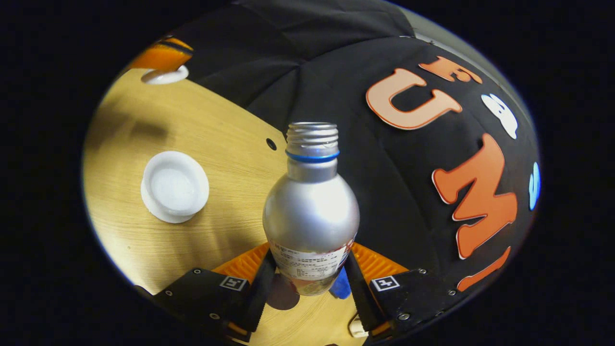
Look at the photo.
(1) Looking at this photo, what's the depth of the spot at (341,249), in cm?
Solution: 7.9 centimetres
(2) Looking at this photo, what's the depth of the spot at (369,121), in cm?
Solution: 41.9 centimetres
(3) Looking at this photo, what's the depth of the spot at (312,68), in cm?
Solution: 47.9 centimetres
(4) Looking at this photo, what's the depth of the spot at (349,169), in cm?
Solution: 43.7 centimetres
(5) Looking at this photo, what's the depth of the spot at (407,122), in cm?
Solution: 35.0 centimetres
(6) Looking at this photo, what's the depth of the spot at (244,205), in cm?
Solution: 26.7 centimetres
